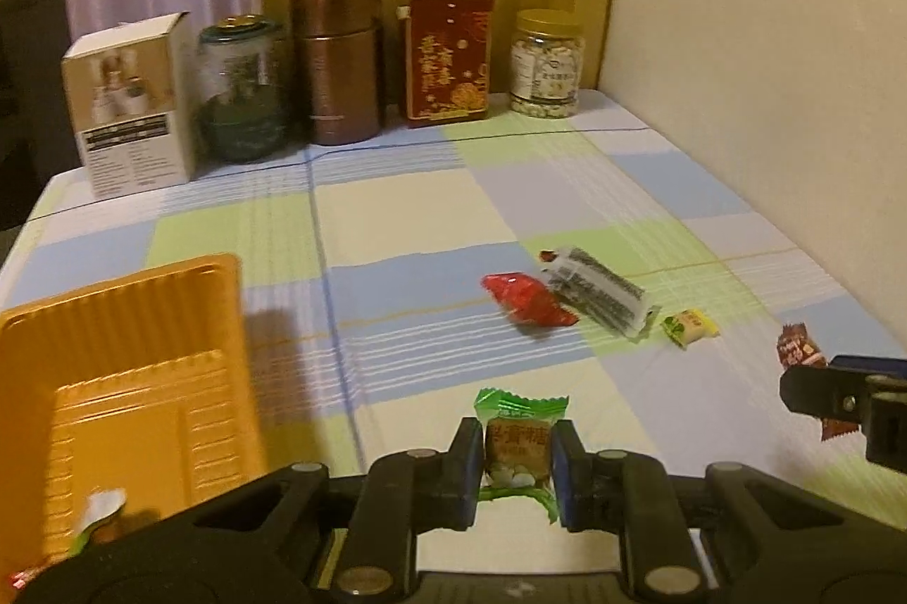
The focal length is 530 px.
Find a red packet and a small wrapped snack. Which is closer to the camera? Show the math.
Red packet: pixel (527, 296), depth ≈ 35.7 cm
Small wrapped snack: pixel (99, 509), depth ≈ 20.2 cm
Compare the depths: 20.2 < 35.7
Answer: small wrapped snack
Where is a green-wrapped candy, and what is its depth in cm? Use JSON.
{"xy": [518, 437], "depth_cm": 14.4}
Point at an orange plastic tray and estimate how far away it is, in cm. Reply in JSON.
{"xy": [74, 350], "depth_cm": 27.8}
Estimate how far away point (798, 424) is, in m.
0.33
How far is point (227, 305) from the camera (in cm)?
28.8
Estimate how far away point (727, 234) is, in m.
0.51
